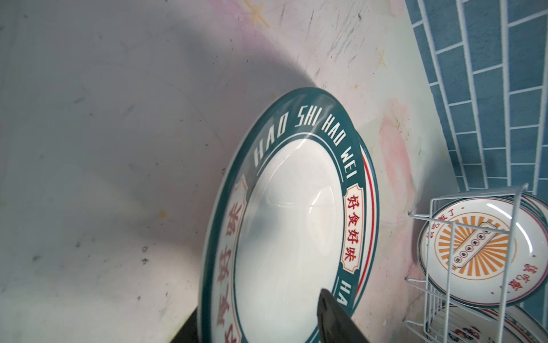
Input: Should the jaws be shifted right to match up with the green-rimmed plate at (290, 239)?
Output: Yes.
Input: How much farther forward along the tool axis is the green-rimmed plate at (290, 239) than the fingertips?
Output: Roughly 6.1 cm.
